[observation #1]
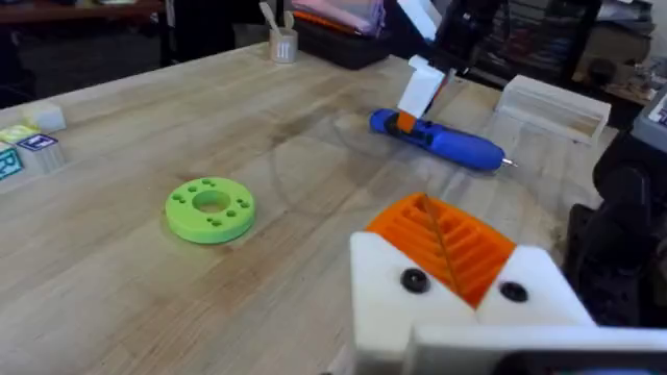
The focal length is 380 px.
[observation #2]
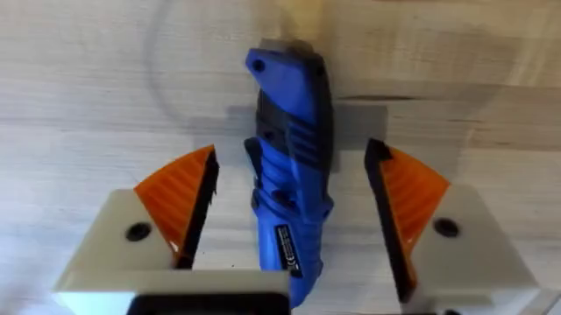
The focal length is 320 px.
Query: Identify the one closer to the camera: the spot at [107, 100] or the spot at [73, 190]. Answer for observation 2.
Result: The spot at [107, 100] is closest.
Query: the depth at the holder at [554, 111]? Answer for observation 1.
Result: Maybe 71.4 centimeters.
